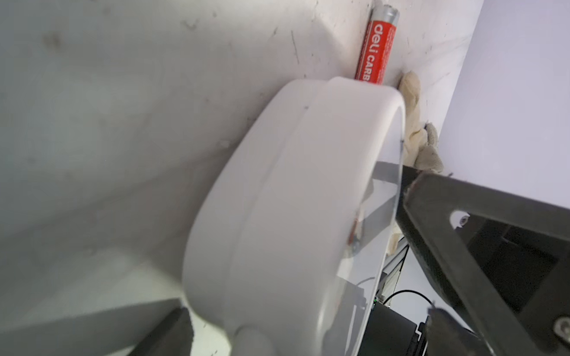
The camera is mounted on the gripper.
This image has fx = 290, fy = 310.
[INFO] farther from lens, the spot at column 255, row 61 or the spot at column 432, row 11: The spot at column 432, row 11.
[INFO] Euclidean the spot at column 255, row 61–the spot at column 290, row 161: 3 centimeters.
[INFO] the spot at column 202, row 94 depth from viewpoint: 8 centimeters.
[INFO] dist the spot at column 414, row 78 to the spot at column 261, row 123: 17 centimeters.
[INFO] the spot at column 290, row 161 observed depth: 8 centimeters.
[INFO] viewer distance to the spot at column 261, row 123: 9 centimeters.
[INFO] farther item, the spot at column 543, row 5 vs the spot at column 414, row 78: The spot at column 543, row 5.
